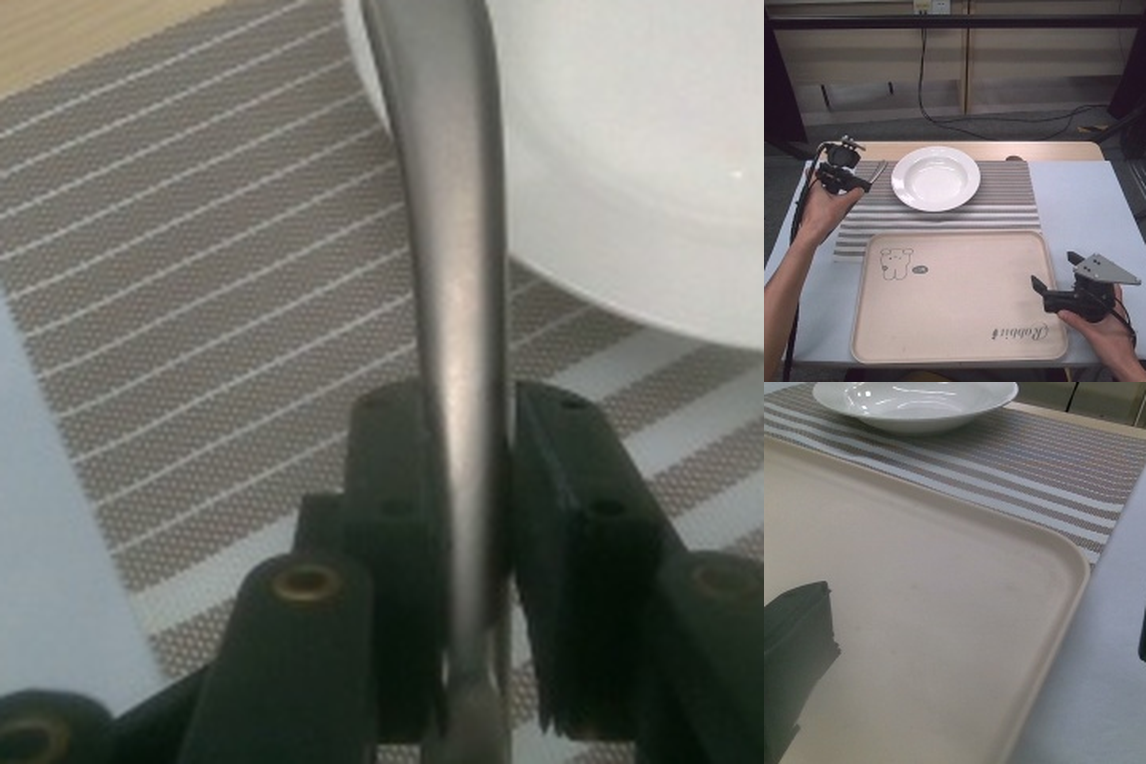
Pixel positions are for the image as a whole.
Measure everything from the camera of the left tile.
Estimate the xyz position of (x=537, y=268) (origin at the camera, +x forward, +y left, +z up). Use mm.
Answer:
(183, -34, 25)

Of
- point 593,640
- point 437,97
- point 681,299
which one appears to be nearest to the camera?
point 593,640

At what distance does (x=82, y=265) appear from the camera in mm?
227

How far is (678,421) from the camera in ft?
0.67

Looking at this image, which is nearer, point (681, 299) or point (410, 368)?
point (681, 299)

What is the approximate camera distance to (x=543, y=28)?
23.3 centimetres

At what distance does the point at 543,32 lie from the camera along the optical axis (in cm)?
23.3

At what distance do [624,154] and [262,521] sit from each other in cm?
13.5

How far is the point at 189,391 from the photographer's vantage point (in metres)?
0.21

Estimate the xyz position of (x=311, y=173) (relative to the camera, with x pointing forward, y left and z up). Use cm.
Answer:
(23.3, 2.0, 5.8)

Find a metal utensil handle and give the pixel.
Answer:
(448, 288)

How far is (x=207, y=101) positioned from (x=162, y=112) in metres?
0.01

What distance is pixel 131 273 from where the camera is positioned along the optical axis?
22.6cm

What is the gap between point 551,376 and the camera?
20.9 centimetres

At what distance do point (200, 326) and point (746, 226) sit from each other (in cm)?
14.2

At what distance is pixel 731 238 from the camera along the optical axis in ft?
0.65

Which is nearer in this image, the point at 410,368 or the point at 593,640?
the point at 593,640
